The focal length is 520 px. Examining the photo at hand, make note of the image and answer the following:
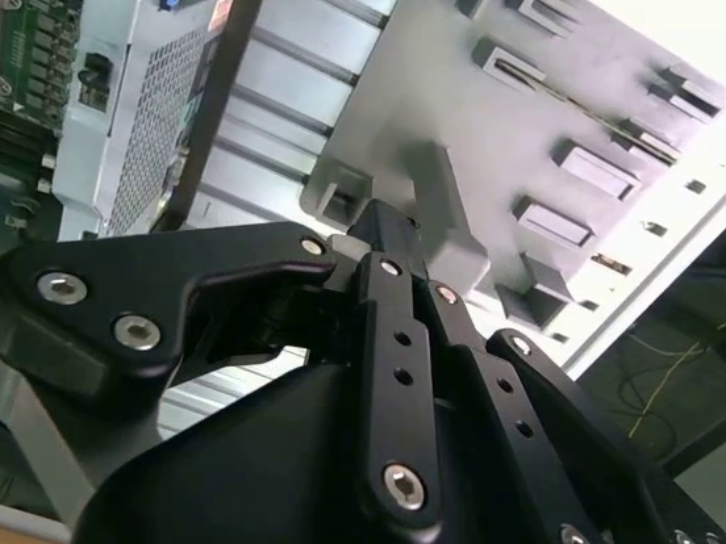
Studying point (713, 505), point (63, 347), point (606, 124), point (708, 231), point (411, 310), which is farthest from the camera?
point (713, 505)

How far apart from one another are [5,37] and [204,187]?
0.492 feet

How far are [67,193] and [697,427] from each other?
6.582ft

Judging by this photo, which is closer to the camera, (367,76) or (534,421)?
(534,421)

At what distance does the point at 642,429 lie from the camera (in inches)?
67.61

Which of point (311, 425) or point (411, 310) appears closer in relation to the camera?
point (311, 425)

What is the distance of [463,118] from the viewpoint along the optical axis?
344 mm

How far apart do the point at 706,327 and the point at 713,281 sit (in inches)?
6.38

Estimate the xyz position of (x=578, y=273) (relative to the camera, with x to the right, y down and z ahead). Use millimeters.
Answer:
(171, 1, 419)

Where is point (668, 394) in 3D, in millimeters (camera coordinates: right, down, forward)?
(943, 379, 1629)

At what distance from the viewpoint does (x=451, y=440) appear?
8.9 centimetres

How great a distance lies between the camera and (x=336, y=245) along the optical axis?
5.29 inches

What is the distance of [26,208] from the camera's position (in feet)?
1.126

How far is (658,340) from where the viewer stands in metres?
1.499

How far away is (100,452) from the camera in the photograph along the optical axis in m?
0.067

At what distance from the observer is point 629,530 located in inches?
3.55

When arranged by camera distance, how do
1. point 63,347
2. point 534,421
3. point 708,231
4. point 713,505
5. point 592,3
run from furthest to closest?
point 713,505 > point 708,231 > point 592,3 > point 534,421 > point 63,347

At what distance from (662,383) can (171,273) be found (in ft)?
5.947

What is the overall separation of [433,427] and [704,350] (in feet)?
5.713

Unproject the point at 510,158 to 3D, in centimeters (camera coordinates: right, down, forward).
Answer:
(10.1, -7.8, 35.8)

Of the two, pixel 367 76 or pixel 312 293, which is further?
pixel 367 76

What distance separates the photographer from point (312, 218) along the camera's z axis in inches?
15.53

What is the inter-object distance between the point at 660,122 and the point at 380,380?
34.4 centimetres
